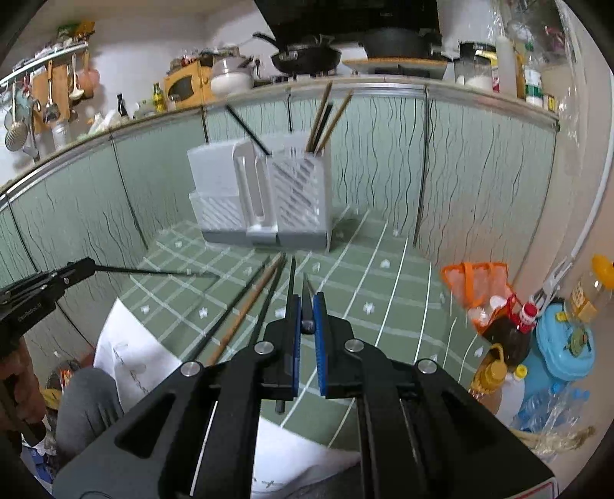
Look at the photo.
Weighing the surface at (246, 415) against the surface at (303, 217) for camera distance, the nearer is the surface at (246, 415).
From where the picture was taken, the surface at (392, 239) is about 409 mm away.
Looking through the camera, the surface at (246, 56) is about 1156 mm away.
